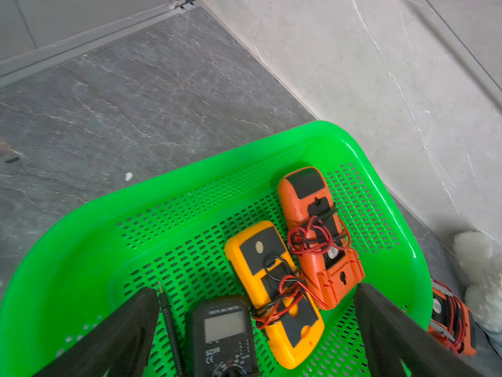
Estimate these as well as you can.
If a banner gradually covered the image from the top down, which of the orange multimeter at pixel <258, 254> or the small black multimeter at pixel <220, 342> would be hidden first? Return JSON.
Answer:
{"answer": "the orange multimeter"}
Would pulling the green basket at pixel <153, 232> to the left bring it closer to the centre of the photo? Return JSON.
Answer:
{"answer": "no"}
